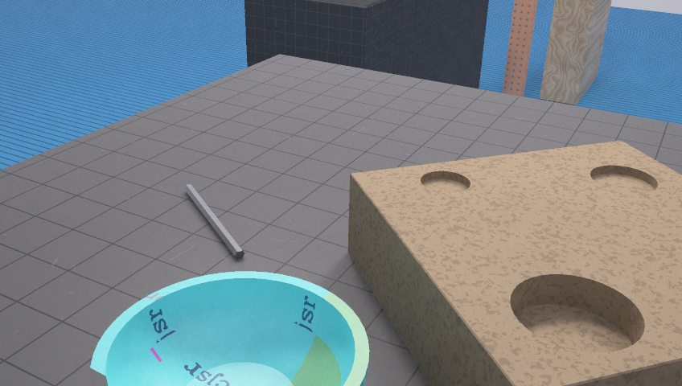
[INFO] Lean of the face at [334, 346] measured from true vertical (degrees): 34
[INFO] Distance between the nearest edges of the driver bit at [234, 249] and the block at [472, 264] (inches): 2
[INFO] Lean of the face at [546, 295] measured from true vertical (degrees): 0
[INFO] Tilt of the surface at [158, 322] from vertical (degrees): 21
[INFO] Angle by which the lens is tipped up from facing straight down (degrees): 63
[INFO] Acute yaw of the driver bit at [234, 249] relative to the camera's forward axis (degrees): 29
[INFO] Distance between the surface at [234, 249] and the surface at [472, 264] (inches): 5
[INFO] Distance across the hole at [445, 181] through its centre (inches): 1
